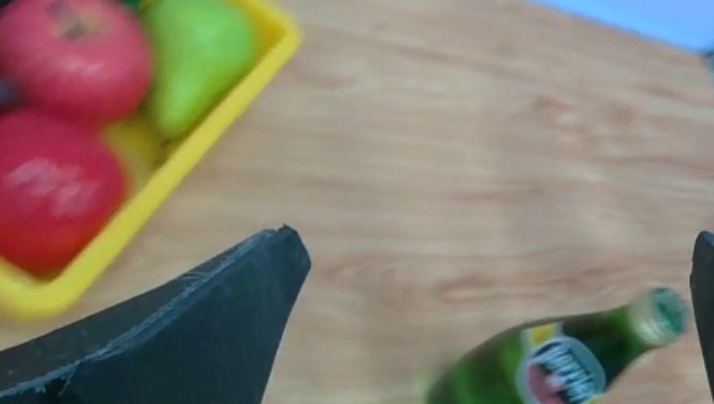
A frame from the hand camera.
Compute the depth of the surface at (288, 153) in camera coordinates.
0.506 m
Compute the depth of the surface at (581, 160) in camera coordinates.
0.662 m
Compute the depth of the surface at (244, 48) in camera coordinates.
0.452 m
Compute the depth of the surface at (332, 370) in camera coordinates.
0.443 m
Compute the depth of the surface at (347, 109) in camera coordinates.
0.553 m
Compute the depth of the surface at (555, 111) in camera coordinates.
0.684 m
